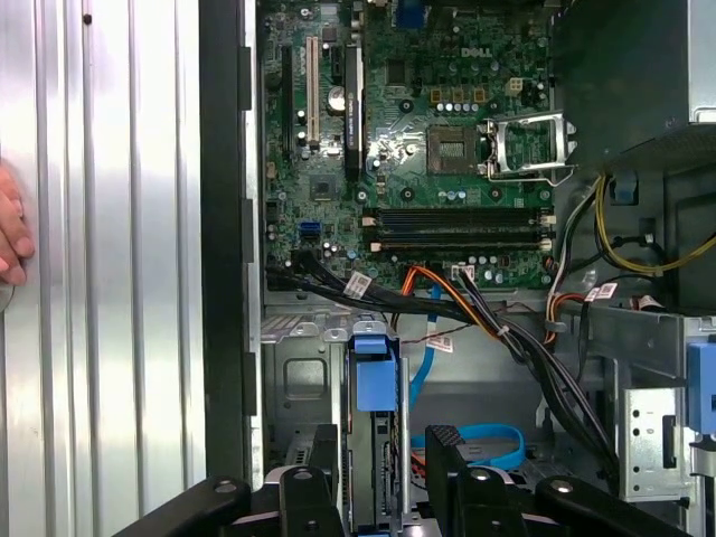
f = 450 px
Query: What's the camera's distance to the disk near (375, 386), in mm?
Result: ~235mm
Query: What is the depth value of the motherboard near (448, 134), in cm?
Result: ~37.7cm
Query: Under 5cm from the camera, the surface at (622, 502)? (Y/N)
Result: N
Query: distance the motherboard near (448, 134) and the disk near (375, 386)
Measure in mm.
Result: ~238mm
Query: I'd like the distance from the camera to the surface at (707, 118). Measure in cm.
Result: ~24.0cm
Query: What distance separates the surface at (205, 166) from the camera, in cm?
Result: ~21.4cm
